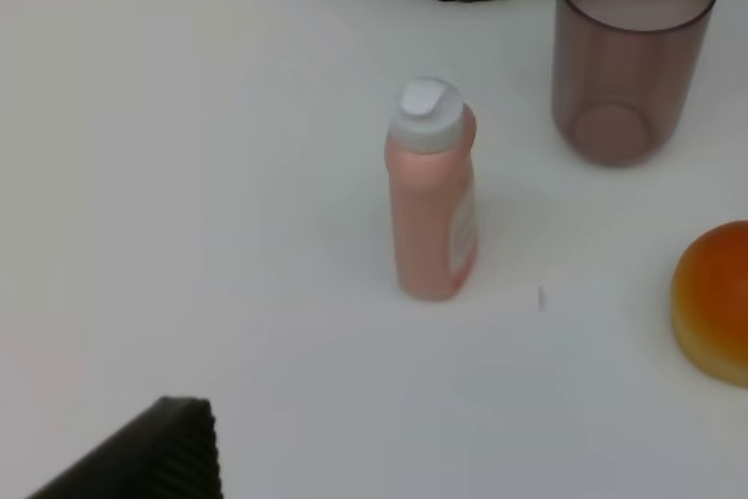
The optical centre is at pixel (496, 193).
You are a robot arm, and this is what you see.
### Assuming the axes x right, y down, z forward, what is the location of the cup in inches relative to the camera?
2.2, -2.4, 15.1

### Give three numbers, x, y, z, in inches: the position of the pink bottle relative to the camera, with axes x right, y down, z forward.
-0.9, 0.0, 13.8

